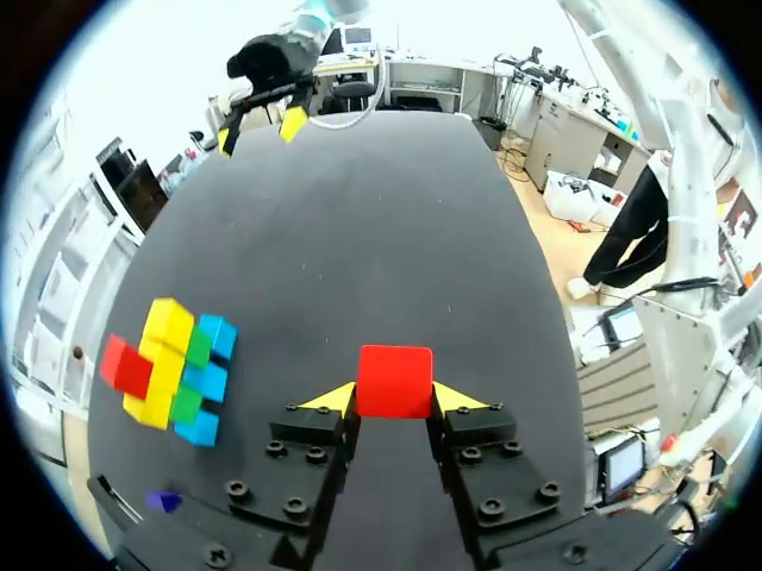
1. Compared with the red cube @ (x=395, y=375), which side is the green cube @ (x=199, y=347) on in the image, left or right? Answer in JSON.
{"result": "left"}
2. Which way, closer to the camera or farther from it, must the red cube @ (x=395, y=375) be carried to arrive at the green cube @ (x=199, y=347)? Answer in JSON.
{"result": "farther"}
3. The red cube @ (x=395, y=375) wider than 7.3 cm? Answer in JSON.
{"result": false}
